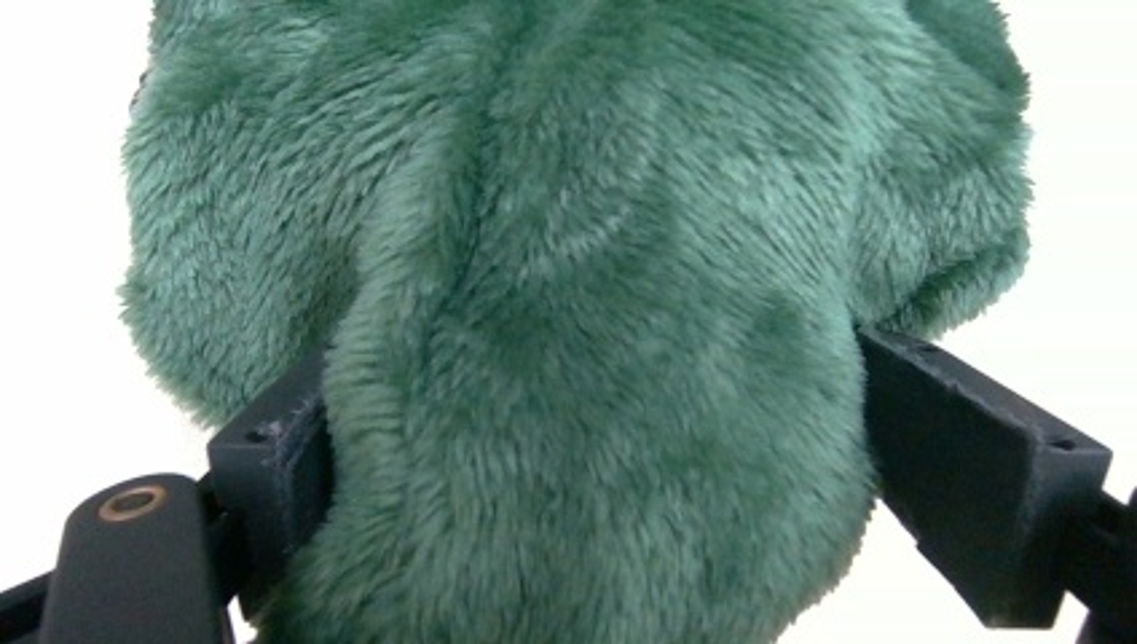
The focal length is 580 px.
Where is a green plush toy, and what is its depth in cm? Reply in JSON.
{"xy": [585, 207], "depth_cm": 7.3}
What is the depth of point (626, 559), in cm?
6.9
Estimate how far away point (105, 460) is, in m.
0.124
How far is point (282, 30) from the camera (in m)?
0.079
